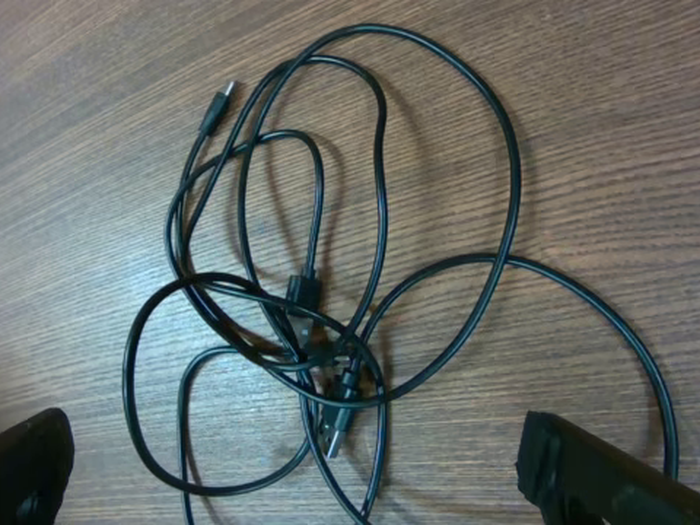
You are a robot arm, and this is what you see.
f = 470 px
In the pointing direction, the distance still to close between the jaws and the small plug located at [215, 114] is 165 millimeters.
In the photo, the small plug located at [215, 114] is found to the left of the gripper.
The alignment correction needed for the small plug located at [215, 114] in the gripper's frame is 43 millimeters to the left and 41 millimeters up.
